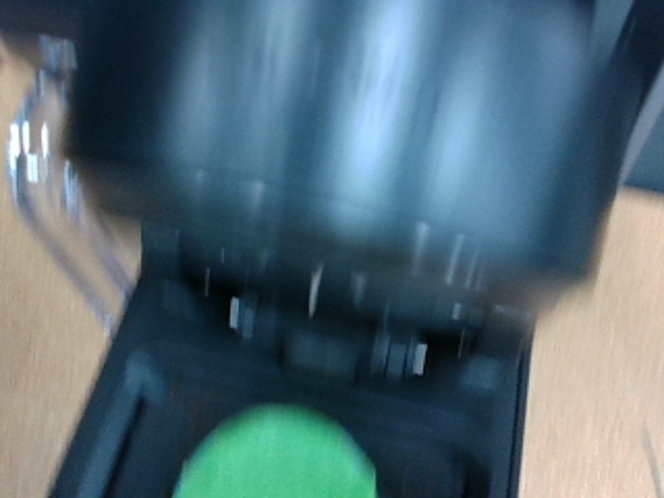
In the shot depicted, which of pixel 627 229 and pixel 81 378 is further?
pixel 627 229

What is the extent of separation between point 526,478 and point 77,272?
14.09 inches

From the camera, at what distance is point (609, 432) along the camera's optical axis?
451 mm

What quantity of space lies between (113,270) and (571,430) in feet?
1.17

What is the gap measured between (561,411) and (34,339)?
0.38 meters

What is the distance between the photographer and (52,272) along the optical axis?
488mm

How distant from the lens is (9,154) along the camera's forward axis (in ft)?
1.76

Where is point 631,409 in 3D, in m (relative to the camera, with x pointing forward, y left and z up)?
(0.459, -0.207, -0.116)

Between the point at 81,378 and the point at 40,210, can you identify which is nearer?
the point at 81,378

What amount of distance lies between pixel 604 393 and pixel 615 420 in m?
0.02

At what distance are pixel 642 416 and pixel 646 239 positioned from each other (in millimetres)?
146

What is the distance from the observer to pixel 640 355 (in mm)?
477

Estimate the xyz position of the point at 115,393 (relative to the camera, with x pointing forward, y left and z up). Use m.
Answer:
(0.174, 0.062, -0.039)

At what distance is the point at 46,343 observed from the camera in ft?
1.52

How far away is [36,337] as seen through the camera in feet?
1.52

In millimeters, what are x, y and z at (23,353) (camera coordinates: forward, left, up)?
(458, 227, -75)

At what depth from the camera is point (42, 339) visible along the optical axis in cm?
46.3

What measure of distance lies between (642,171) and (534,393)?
218 millimetres

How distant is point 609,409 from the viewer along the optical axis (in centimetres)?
45.8

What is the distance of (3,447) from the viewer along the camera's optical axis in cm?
42.7

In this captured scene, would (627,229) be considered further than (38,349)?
Yes
